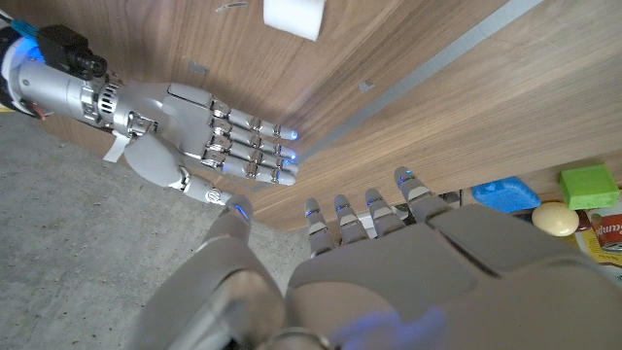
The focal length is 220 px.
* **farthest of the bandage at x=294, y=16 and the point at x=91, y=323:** point at x=91, y=323
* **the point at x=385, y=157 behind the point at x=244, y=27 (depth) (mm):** 138
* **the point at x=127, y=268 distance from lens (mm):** 604
